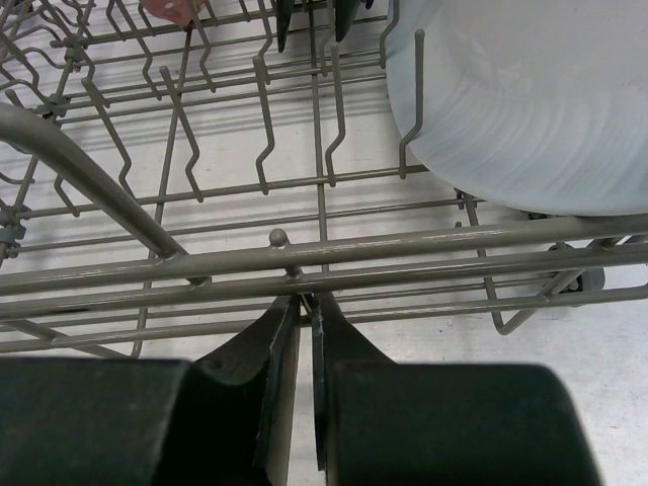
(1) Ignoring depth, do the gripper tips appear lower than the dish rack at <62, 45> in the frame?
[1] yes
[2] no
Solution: [1] yes
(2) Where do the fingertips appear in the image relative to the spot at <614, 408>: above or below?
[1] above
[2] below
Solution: [1] above
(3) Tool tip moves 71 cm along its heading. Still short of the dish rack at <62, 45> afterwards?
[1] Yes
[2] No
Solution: [2] No
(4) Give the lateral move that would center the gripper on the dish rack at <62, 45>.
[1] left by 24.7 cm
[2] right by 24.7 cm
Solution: [1] left by 24.7 cm
